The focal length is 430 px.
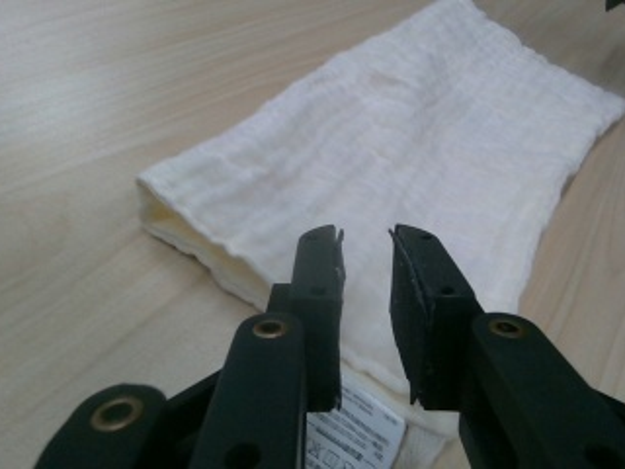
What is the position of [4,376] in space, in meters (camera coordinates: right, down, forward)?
(-0.086, 0.040, 0.121)

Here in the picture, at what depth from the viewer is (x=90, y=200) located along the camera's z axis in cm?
16.2

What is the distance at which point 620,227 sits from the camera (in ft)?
0.684

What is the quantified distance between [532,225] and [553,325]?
51 millimetres

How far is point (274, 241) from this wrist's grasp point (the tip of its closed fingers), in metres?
0.042

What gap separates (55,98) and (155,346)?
0.131 meters

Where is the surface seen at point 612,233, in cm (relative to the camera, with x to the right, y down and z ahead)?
(14.9, 0.0, 20.5)

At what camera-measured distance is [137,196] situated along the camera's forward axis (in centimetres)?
16.7

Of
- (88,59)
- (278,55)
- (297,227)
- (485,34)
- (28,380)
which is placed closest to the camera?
(28,380)

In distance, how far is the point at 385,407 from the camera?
127 millimetres

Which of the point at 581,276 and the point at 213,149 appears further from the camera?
the point at 581,276

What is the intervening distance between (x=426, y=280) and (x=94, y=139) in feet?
0.528

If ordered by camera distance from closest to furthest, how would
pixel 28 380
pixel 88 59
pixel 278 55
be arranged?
pixel 28 380 → pixel 88 59 → pixel 278 55

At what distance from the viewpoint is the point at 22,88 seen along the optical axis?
19.3 cm

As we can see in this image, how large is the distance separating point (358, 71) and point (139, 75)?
0.364 ft

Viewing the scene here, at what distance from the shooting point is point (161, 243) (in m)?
0.156

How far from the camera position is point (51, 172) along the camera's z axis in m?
0.167

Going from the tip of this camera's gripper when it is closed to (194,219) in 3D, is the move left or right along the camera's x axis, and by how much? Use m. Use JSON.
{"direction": "left", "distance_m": 0.053}

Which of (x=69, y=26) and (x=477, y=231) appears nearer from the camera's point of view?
(x=477, y=231)

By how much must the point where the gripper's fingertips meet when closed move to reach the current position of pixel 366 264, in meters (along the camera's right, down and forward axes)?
(0.006, 0.003, 0.036)

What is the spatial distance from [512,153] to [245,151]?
0.502 feet

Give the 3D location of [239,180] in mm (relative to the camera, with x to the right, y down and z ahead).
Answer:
(-26, -19, 155)

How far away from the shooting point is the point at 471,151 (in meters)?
0.221

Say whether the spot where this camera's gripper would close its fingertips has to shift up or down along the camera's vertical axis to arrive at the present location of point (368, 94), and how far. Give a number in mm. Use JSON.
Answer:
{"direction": "up", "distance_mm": 77}

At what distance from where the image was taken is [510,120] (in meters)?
0.250

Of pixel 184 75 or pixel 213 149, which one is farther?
pixel 184 75

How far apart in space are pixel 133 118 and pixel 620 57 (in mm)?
386
